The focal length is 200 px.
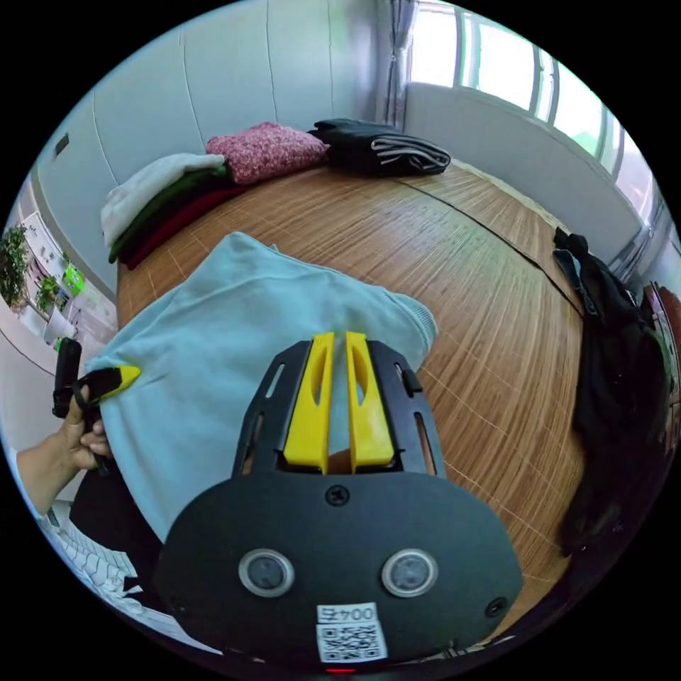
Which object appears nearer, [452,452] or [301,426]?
[301,426]

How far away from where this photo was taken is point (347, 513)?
4.0 cm

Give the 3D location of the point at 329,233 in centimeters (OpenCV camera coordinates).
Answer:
(-1.9, -19.1, 30.5)

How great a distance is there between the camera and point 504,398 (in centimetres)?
18.5

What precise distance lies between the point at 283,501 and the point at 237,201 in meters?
0.60

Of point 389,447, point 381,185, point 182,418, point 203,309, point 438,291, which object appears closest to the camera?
point 389,447

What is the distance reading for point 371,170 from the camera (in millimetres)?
405

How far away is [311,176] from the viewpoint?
44.3cm

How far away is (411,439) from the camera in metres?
0.06

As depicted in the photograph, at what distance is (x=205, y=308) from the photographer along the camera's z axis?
0.18 meters

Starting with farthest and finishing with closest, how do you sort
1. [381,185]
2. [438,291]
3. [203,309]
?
[381,185] > [438,291] > [203,309]

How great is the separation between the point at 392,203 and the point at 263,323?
0.39 metres

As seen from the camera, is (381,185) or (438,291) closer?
(438,291)

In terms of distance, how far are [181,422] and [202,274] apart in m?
0.17

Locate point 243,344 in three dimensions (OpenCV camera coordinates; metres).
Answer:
(-0.090, -0.001, 0.170)

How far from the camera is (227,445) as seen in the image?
0.14 meters

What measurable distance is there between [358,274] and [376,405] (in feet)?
0.73

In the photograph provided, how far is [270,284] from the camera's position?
0.19 metres

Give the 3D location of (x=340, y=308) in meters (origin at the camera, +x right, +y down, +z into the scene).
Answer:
(0.000, -0.035, 0.185)

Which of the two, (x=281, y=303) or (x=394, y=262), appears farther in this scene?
(x=394, y=262)

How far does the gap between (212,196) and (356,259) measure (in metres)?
0.46

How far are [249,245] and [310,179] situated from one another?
1.296ft

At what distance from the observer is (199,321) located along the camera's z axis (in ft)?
0.59
